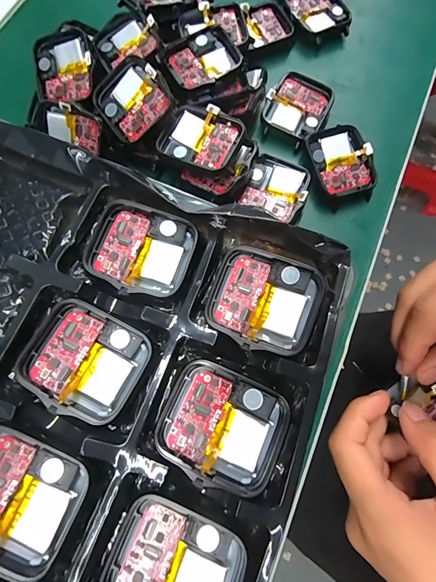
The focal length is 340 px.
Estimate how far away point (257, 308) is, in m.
0.13
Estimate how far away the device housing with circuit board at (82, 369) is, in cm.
12.7
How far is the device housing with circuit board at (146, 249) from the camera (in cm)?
14.3
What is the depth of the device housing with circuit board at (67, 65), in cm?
20.3
